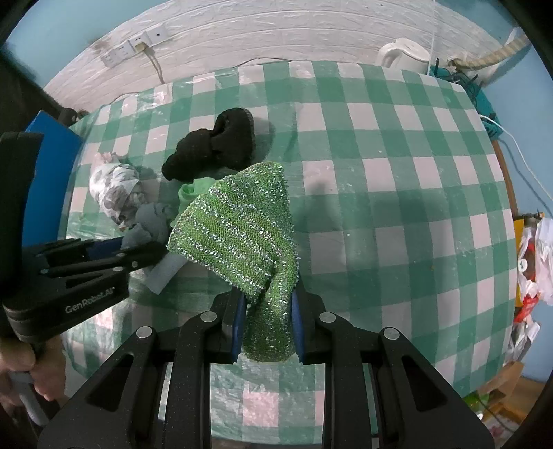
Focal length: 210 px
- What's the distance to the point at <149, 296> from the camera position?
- 181 millimetres
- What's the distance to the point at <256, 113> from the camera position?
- 208 millimetres
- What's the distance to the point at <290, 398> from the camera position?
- 134 millimetres
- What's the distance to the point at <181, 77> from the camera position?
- 699 millimetres
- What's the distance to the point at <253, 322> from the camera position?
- 99 millimetres
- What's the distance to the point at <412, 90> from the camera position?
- 181 millimetres
